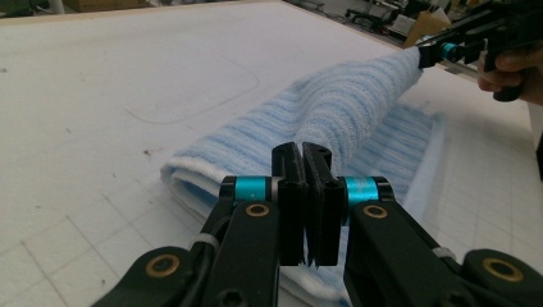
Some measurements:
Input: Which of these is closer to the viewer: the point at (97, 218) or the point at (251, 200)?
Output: The point at (251, 200).
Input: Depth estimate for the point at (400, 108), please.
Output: Approx. 32.3 cm.
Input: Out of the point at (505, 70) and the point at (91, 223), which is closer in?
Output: The point at (91, 223).
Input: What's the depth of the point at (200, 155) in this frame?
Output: Approx. 16.3 cm.
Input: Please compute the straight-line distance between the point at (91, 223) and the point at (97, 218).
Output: Approx. 0.4 cm.
